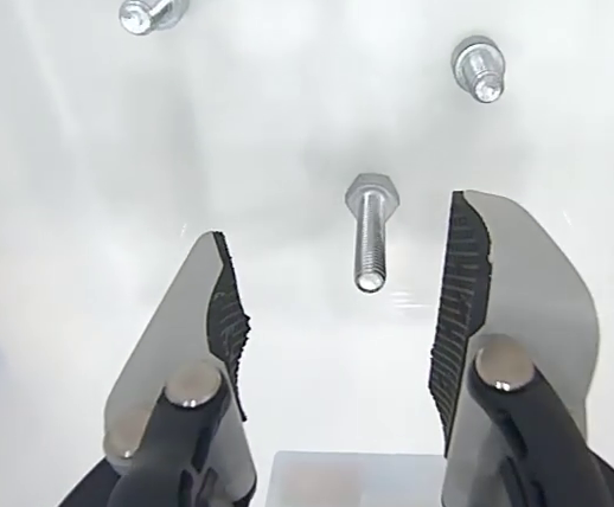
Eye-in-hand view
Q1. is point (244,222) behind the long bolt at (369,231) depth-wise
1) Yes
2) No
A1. 1)

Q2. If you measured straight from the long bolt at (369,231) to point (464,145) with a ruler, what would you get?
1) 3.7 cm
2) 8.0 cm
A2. 1)

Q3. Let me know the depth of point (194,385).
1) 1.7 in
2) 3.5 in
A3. 2)

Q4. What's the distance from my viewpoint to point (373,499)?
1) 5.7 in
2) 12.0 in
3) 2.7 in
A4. 1)

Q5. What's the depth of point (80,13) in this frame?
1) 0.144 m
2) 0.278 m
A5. 1)

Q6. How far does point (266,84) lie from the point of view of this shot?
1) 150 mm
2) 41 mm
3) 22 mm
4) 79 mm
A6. 1)

